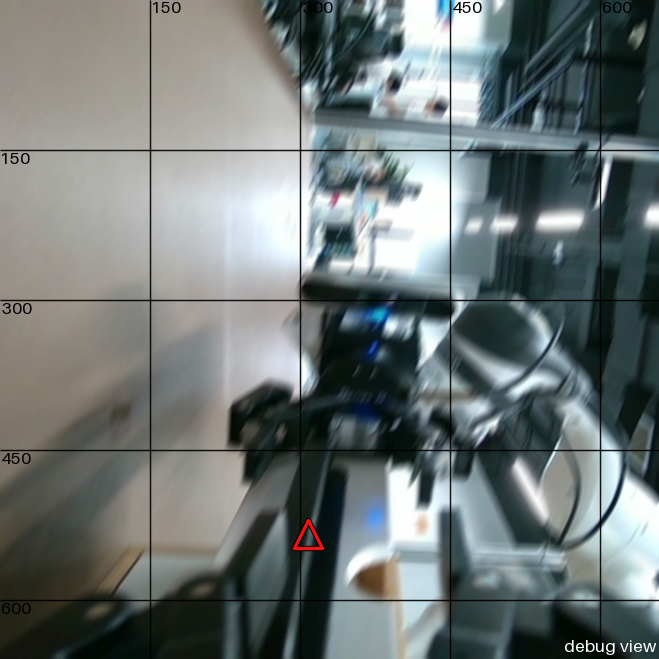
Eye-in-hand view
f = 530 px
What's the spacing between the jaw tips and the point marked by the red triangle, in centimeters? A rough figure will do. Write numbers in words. Four centimetres
